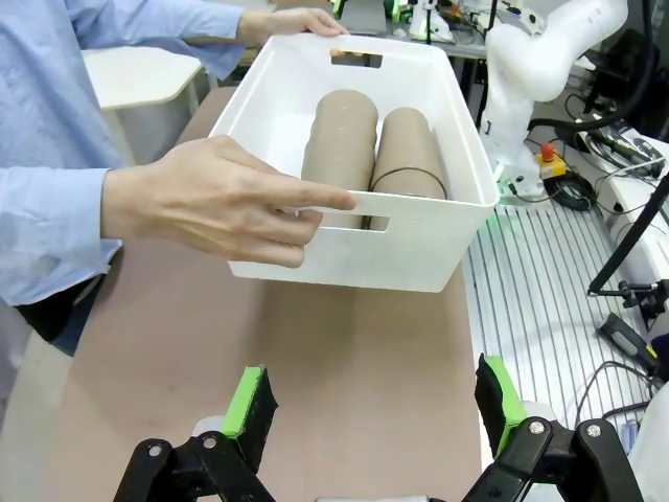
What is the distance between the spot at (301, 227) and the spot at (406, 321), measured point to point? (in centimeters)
31.8 centimeters.
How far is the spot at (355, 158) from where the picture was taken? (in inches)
15.4 inches.
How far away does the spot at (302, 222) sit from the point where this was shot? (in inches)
10.3 inches.
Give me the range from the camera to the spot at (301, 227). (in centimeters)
26.0 centimeters.
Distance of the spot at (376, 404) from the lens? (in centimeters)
45.7 centimeters.
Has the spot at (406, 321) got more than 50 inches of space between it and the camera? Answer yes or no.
No.
